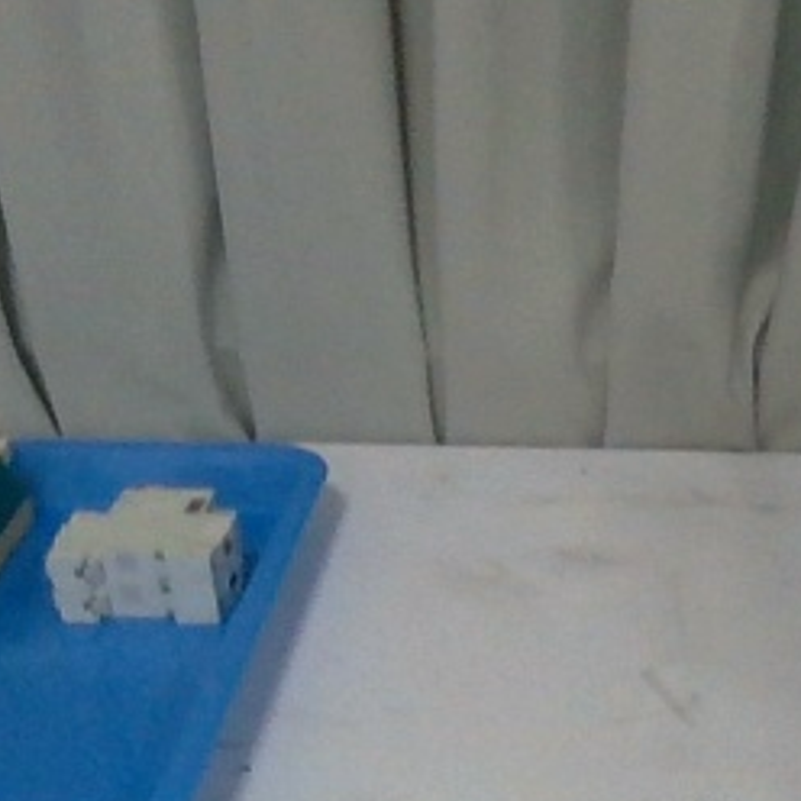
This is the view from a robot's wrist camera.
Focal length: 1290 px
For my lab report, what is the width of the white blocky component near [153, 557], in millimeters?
83 millimeters

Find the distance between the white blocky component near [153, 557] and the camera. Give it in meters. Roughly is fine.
0.56 meters

